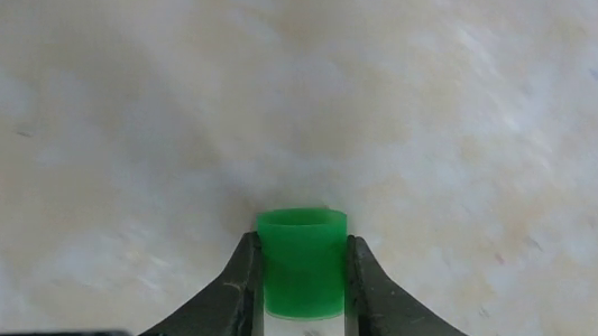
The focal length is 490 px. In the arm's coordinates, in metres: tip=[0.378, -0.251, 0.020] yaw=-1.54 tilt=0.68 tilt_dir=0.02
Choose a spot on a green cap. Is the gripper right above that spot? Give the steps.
Green cap: pixel (302, 232)
Going straight down, the gripper lands at: (308, 250)
Offset right in the picture ≈ -0.002 m
Offset up in the picture ≈ 0.009 m
Picture right, in the arm's axes = (cos(yaw), sin(yaw)) = (cos(-1.54), sin(-1.54)) = (0.031, -1.000)
Picture up, in the arm's axes = (-sin(yaw), cos(yaw)) = (1.000, 0.031)
Move = offset right · picture right + offset up · picture up = -0.002 · (0.031, -1.000) + 0.009 · (1.000, 0.031) = (0.009, 0.002) m
Goal = tip + move = (0.378, -0.251) + (0.009, 0.002) = (0.387, -0.249) m
Length of the move = √(0.009² + 0.002²) = 0.009 m
Lined up (within 0.02 m)? 0.009 < 0.02, so yes
